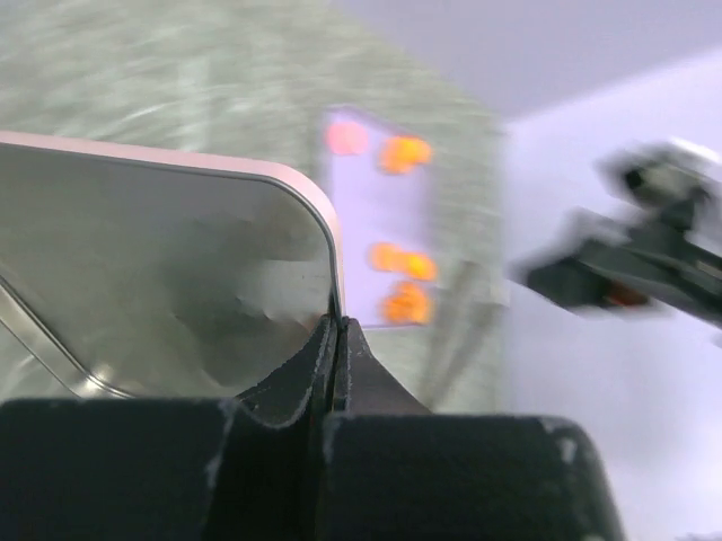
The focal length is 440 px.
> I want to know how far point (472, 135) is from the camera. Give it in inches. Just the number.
33.2
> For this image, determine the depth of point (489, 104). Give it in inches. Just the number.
35.0
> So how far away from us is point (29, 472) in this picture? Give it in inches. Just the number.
1.2
